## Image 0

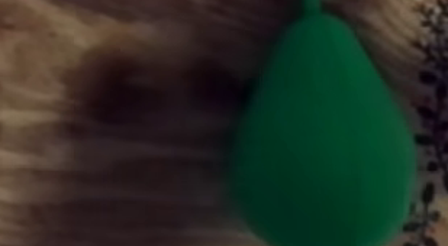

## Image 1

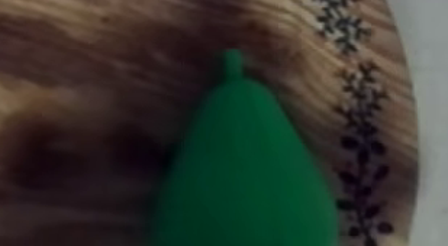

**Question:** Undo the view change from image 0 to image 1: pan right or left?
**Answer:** Left

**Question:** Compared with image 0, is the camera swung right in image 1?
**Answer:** Yes

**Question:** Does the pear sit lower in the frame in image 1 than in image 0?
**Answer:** Yes

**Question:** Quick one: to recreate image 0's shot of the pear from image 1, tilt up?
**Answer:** No

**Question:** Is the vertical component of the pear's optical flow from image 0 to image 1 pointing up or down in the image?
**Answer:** Down

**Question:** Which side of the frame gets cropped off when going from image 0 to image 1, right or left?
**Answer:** Left

